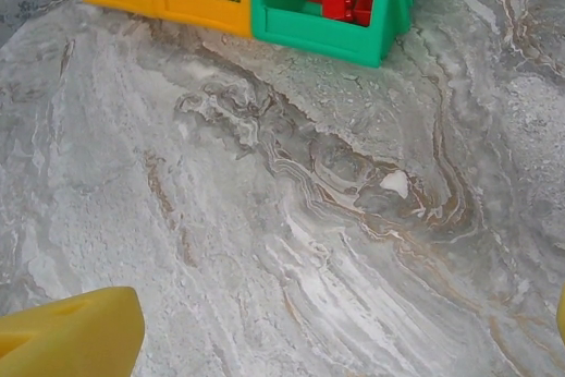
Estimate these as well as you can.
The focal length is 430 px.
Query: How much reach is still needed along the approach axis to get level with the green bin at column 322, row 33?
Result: Looks like 26.2 cm.
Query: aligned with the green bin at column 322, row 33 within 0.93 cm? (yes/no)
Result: No.
